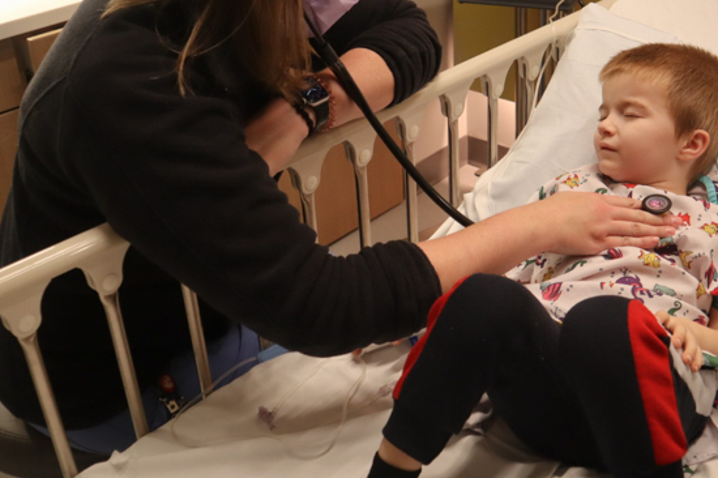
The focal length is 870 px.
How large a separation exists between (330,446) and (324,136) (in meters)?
0.42

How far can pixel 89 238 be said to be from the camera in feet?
3.27

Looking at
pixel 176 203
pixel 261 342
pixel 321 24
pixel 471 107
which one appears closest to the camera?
pixel 176 203

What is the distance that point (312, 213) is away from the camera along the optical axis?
1313 mm

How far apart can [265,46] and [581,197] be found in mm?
476

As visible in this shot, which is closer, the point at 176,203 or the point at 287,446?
the point at 176,203

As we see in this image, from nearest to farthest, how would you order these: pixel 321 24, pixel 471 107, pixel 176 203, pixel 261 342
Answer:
1. pixel 176 203
2. pixel 321 24
3. pixel 261 342
4. pixel 471 107

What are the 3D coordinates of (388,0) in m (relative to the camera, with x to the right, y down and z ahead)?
(0.05, -0.37, 1.34)

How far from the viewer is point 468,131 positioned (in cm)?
292

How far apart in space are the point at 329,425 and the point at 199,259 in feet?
1.26

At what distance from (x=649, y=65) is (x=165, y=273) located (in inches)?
30.7

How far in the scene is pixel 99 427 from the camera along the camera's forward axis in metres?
1.23

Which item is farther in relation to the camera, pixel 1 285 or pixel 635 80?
pixel 635 80

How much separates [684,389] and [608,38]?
0.76 meters

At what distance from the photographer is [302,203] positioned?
1.33 m

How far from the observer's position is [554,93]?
152 centimetres

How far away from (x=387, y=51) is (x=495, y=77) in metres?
0.30

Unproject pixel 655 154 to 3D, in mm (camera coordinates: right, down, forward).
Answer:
(442, -125, 1267)

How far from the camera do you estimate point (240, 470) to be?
1112mm

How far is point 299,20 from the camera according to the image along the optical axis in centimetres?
100

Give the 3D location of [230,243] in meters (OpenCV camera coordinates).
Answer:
(-0.13, 0.00, 0.90)

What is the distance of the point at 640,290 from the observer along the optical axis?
1.13 m
